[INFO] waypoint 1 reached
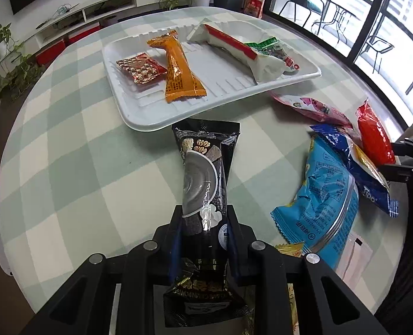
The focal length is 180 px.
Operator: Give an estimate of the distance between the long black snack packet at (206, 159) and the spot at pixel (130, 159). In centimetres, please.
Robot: approx. 8.3 cm
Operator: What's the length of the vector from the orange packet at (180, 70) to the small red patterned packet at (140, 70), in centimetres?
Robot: approx. 5.7 cm
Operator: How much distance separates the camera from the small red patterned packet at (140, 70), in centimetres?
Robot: approx. 20.4 cm
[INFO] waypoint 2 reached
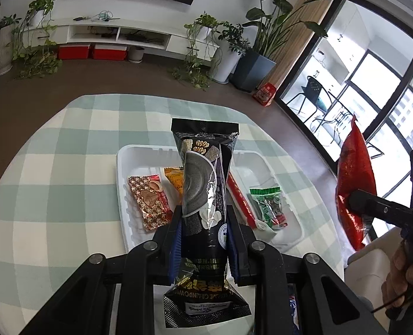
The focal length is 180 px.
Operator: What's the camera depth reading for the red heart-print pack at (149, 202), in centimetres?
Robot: approx. 25.5 cm
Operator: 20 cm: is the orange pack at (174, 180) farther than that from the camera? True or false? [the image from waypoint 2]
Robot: true
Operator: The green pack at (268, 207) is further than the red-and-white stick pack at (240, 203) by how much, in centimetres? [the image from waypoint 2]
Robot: approx. 4.7 cm
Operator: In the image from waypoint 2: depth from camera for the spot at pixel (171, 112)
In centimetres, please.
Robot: approx. 43.4 cm
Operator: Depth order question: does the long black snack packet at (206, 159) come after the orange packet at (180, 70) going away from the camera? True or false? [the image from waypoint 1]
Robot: false
